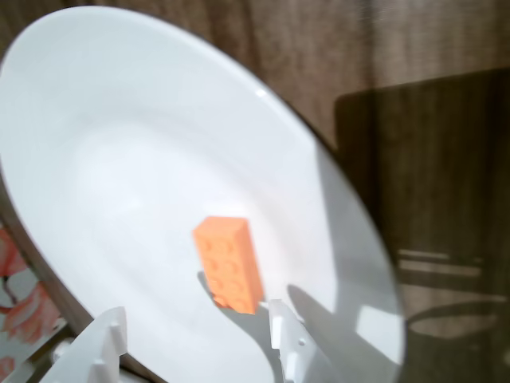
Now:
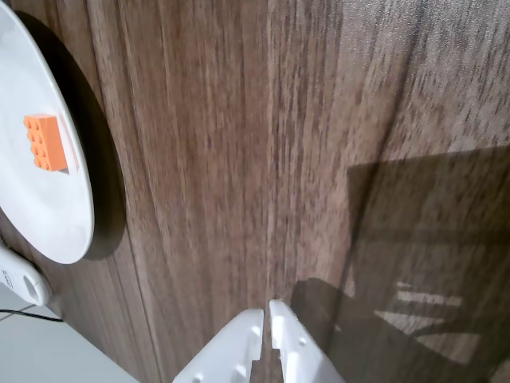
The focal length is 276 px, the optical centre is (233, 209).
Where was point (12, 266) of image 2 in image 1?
out of view
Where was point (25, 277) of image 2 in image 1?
out of view
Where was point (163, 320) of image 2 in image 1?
out of view
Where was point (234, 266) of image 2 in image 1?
out of view
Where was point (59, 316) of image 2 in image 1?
out of view
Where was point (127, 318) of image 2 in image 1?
out of view
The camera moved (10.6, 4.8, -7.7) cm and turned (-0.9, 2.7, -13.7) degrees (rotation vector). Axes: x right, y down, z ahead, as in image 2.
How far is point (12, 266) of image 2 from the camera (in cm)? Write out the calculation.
Same point in image 1: out of view, so can't triangulate
Estimated depth ≈ 27.8 cm
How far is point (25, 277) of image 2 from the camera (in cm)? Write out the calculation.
Same point in image 1: out of view, so can't triangulate
Estimated depth ≈ 27.2 cm
